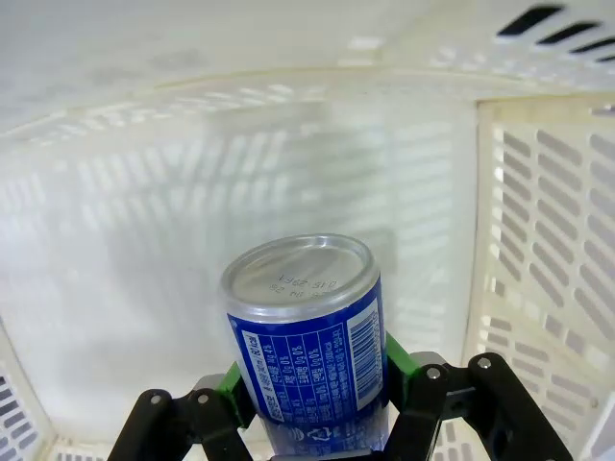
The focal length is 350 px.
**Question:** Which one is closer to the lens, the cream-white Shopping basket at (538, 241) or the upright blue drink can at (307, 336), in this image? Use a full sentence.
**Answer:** Of the cream-white Shopping basket at (538, 241) and the upright blue drink can at (307, 336), the shallower in depth is the upright blue drink can.

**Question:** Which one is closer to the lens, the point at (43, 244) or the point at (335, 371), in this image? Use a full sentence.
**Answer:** Of the point at (43, 244) and the point at (335, 371), the shallower in depth is the point at (335, 371).

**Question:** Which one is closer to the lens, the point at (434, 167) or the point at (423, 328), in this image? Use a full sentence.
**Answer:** Of the point at (434, 167) and the point at (423, 328), the shallower in depth is the point at (434, 167).

